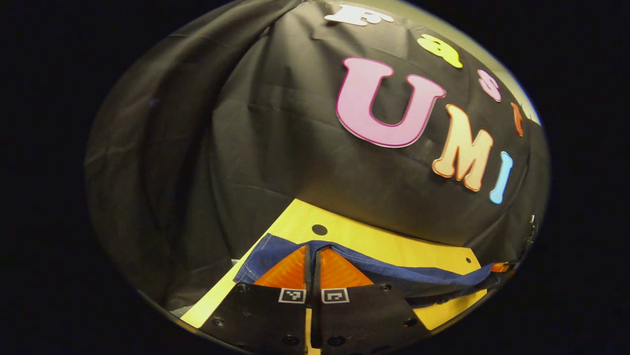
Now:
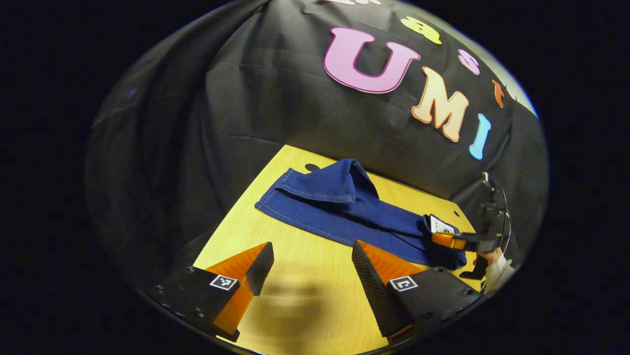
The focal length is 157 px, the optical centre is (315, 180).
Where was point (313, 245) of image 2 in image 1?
hidden
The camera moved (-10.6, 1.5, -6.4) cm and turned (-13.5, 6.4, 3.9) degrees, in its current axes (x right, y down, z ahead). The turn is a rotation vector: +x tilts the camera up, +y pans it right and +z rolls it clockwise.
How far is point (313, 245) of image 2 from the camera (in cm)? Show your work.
Same point in image 1: hidden, so can't triangulate
Depth ≈ 28.6 cm
